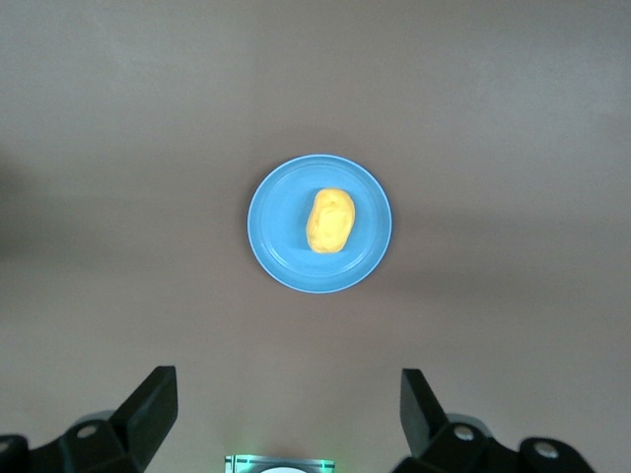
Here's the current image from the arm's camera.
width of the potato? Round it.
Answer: 6cm
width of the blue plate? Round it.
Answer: 20cm
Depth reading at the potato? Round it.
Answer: 49cm
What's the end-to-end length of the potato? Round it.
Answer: 9cm
